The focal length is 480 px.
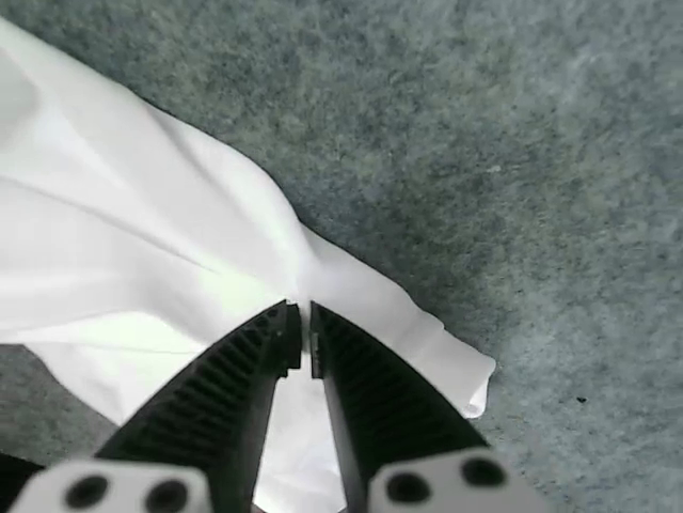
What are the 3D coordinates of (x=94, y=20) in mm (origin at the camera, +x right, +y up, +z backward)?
(-54, 51, -109)

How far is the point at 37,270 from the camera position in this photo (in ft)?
0.471

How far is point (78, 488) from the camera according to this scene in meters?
0.070

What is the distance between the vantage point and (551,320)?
0.154 m

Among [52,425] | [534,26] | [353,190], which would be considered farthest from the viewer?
[52,425]

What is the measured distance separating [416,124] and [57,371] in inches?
6.09

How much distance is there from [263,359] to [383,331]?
2.08 inches

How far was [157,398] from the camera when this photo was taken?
0.304ft

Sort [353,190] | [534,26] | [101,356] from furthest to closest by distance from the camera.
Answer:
[101,356] → [353,190] → [534,26]

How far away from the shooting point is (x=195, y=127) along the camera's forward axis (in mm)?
122

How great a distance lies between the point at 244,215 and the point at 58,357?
0.317ft

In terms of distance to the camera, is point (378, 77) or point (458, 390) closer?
point (378, 77)

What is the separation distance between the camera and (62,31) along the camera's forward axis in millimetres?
111

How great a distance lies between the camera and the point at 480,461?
7.5 cm

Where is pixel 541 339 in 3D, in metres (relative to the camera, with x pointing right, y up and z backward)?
(0.068, -0.029, -0.159)

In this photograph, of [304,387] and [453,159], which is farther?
[304,387]

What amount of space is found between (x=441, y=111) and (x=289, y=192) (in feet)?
0.145

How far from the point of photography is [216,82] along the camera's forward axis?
0.116 metres

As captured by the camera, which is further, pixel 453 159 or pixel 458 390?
pixel 458 390

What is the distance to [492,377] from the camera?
172 millimetres

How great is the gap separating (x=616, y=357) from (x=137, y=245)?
0.514 ft

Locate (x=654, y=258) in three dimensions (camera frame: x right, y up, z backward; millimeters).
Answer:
(90, -2, -138)

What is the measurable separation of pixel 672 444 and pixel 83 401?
0.770ft
